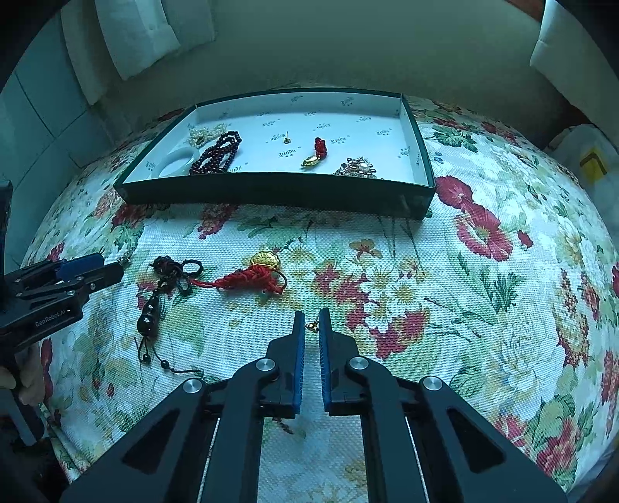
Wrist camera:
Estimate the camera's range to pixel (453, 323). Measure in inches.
5.1 inches
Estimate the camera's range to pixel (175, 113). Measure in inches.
18.0 inches
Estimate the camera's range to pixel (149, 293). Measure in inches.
6.3 inches
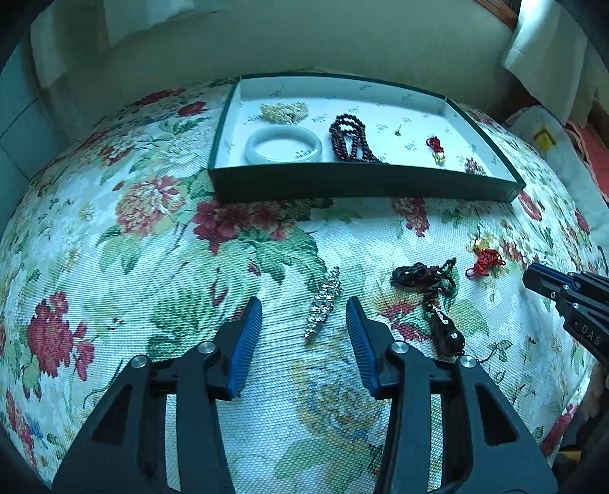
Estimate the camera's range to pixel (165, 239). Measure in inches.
5.9 inches
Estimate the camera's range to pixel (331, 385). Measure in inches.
4.3 inches
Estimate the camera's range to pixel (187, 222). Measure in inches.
6.3 inches
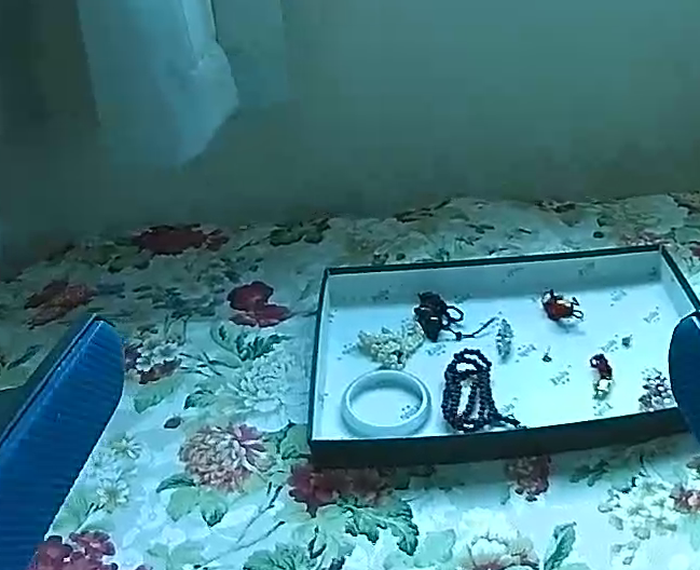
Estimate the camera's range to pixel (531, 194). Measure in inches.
33.8 inches
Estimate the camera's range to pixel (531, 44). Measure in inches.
29.2 inches
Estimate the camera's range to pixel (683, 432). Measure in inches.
18.4 inches
